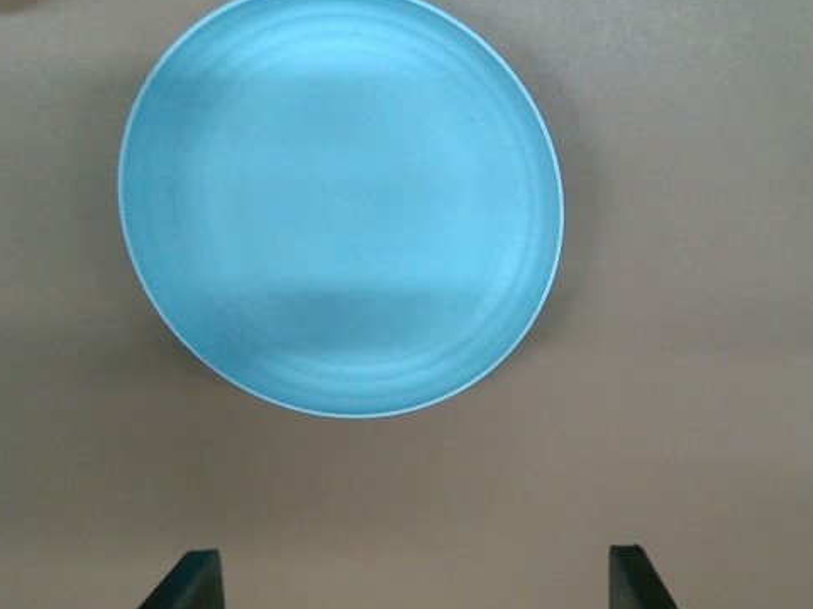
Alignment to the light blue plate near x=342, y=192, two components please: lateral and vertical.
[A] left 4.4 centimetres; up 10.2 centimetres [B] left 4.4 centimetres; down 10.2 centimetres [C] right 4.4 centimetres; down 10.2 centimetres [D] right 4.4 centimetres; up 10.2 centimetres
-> [A] left 4.4 centimetres; up 10.2 centimetres
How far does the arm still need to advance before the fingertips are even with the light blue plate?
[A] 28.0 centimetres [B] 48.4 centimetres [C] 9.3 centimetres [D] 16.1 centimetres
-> [D] 16.1 centimetres
